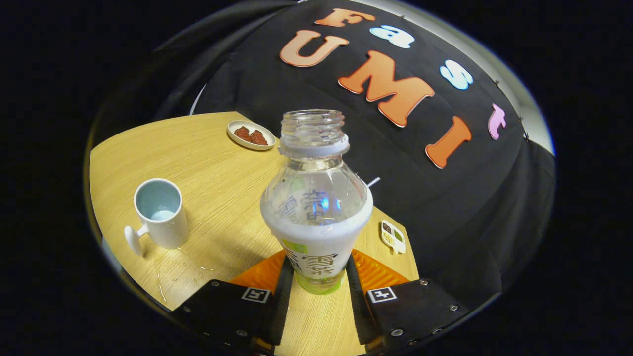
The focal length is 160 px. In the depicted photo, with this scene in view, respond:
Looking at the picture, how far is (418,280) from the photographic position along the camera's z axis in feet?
0.22

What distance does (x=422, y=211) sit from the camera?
2.407ft

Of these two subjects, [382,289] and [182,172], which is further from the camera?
[182,172]

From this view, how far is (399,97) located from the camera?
0.53 m

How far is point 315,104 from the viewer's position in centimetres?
62.4

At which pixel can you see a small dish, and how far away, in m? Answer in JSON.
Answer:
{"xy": [250, 134], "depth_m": 0.569}

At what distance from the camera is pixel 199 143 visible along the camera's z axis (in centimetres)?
38.2

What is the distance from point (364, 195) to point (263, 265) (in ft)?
0.33

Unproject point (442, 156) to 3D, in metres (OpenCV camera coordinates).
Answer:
(0.566, -0.147, 0.593)

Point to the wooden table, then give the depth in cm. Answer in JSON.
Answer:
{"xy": [217, 173], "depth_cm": 34.8}

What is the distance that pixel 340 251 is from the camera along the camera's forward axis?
3.32 inches

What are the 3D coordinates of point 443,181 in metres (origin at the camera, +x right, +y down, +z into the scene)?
(0.610, -0.019, 0.638)

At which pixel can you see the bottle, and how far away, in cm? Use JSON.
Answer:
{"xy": [316, 207], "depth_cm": 7.1}

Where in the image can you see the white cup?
(161, 212)

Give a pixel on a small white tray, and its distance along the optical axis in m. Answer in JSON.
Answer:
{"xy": [392, 236], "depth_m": 0.554}

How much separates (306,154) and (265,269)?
0.336 feet

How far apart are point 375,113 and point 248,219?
2.063 ft

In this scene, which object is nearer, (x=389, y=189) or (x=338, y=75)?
(x=338, y=75)

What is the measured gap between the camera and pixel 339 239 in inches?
2.84

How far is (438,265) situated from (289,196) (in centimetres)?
113.9

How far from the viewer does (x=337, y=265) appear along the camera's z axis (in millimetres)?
99

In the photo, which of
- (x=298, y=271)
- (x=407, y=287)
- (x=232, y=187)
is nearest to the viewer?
(x=407, y=287)
